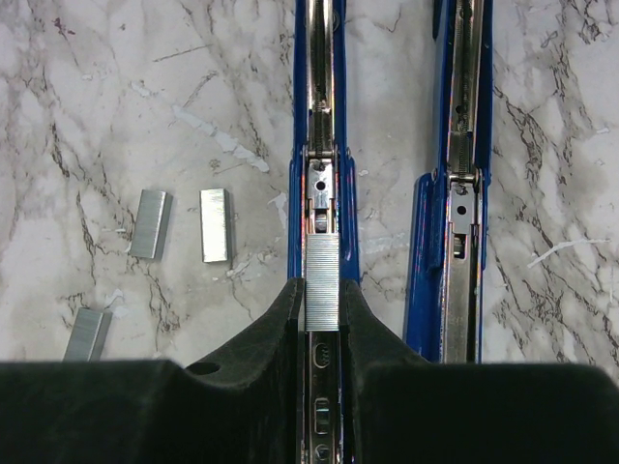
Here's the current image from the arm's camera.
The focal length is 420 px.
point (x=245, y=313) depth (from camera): 0.203 m
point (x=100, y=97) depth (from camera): 0.228 m
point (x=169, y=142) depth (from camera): 0.220 m
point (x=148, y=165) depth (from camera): 0.219 m
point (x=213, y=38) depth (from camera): 0.227 m
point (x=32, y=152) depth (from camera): 0.226 m
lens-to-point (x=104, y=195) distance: 0.219 m
